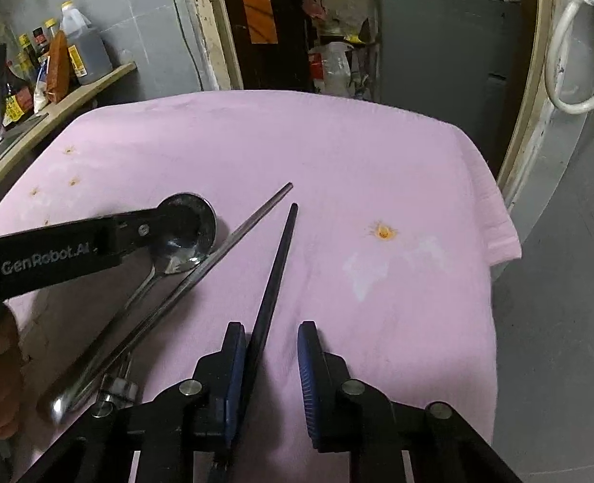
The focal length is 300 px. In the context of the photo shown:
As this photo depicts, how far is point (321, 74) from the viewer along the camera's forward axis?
50.17 inches

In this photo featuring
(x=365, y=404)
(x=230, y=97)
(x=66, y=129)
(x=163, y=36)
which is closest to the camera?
(x=365, y=404)

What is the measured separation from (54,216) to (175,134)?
126 millimetres

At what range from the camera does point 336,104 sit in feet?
0.748

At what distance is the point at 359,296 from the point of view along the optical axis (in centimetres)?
12.7

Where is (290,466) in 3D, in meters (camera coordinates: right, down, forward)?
(0.000, 0.080, 0.083)

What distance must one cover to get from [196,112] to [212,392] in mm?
239

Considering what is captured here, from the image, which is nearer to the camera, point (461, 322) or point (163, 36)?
point (461, 322)

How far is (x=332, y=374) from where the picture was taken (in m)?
0.089

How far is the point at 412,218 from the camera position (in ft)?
0.500

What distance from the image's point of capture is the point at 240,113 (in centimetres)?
22.9

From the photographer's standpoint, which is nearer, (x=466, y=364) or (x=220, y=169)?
(x=466, y=364)

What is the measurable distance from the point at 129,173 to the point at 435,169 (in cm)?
22.2

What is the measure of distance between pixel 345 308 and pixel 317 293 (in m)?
0.014

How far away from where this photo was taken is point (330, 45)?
4.100 ft

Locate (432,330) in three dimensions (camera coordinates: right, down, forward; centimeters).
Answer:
(5.8, 3.7, 11.3)

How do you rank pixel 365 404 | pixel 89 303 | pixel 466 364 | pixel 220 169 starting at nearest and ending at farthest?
1. pixel 365 404
2. pixel 466 364
3. pixel 89 303
4. pixel 220 169

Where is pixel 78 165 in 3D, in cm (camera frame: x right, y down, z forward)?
(-21.0, -7.8, 22.4)

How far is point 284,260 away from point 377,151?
0.105 m

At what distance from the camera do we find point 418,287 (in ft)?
0.415

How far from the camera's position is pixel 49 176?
224mm

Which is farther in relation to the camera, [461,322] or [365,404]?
[461,322]

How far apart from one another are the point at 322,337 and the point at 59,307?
6.01 inches
